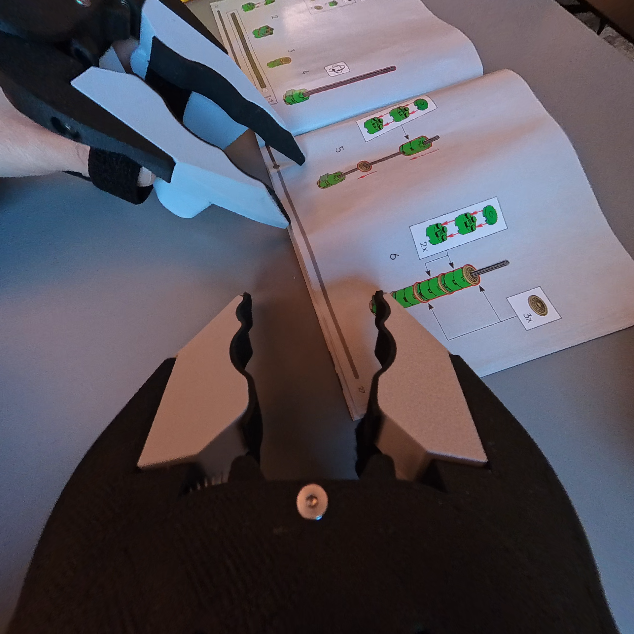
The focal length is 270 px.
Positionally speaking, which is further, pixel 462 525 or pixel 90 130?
pixel 90 130

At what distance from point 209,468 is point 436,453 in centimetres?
5.4

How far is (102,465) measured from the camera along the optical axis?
6.0 centimetres

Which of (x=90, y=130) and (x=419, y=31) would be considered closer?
(x=90, y=130)

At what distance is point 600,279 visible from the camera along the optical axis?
149 millimetres

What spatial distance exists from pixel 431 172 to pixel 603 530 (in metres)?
0.200

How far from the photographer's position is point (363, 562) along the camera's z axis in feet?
0.141

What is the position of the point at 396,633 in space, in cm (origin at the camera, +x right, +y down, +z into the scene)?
(1.1, 4.4, 3.7)

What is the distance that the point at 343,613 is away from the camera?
0.038 meters

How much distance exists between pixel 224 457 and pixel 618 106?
31.8cm

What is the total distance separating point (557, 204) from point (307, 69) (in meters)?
0.208

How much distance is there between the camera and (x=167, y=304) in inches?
6.38

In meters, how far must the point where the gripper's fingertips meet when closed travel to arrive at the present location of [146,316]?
0.102

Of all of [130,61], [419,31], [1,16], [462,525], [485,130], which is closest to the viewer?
[462,525]

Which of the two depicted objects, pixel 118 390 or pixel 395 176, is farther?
pixel 395 176

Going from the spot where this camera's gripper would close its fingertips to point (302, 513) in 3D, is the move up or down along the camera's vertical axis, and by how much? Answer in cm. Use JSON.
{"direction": "down", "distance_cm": 5.0}

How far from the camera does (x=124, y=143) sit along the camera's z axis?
0.106 metres

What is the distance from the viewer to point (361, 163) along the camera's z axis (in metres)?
0.180

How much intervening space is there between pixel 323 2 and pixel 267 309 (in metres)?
0.295

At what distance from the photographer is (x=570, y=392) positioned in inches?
5.25

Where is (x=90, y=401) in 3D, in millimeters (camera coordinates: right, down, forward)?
(-125, 47, 147)

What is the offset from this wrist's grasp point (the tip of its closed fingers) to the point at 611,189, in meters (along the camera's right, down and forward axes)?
(0.185, -0.066, 0.013)

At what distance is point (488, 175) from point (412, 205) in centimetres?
5.2

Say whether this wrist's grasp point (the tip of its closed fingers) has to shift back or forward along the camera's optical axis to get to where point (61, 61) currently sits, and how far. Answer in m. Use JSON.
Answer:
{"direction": "back", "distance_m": 0.054}

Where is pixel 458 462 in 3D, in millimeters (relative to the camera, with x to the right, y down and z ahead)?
(32, 33, 61)

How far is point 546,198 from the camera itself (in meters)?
0.164

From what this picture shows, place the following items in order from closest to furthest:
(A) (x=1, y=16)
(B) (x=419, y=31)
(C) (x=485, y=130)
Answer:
(A) (x=1, y=16) < (C) (x=485, y=130) < (B) (x=419, y=31)
